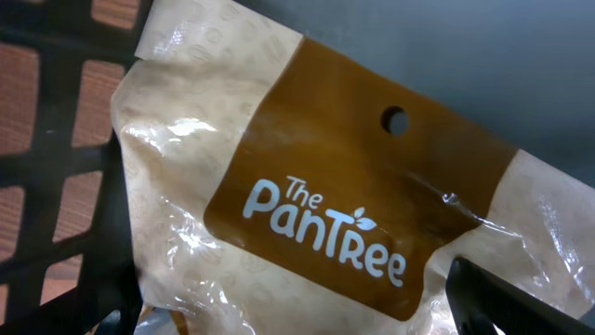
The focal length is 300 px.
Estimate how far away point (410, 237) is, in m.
0.089
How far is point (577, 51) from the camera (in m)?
0.082
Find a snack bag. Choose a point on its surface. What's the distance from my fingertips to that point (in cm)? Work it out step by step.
Where the fingertips would meet: pixel (295, 275), depth ≈ 9.5 cm
Snack bag: pixel (309, 213), depth ≈ 8.6 cm
Ahead = object depth - fingertip depth = 8.6 - 9.5 = -0.9 cm
Right of the fingertips ≈ 0.4 cm
Down from the fingertips ≈ -2.1 cm
Total distance = sqrt(ahead^2 + right^2 + down^2) = sqrt((-0.9)^2 + 0.4^2 + (-2.1)^2) = 2.3 cm
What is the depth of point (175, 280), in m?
0.086
